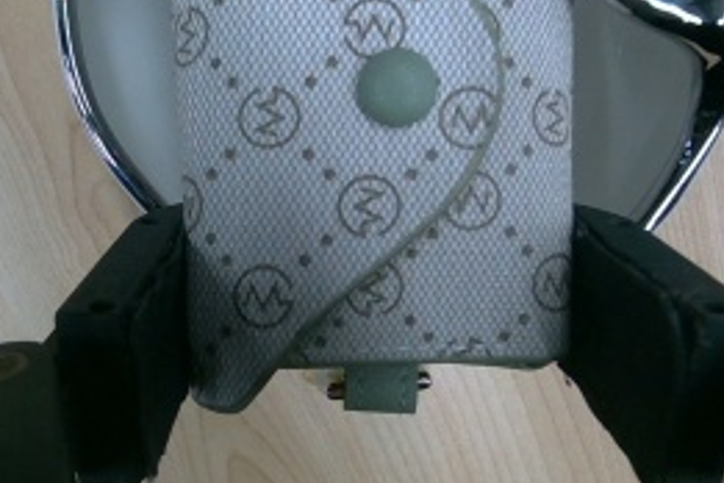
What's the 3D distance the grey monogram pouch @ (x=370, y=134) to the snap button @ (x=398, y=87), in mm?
7 millimetres.
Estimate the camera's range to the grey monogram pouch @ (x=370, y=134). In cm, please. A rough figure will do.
8 centimetres.
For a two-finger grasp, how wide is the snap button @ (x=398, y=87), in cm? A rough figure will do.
1 centimetre.
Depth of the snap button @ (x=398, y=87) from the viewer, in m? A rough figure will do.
0.08 metres.
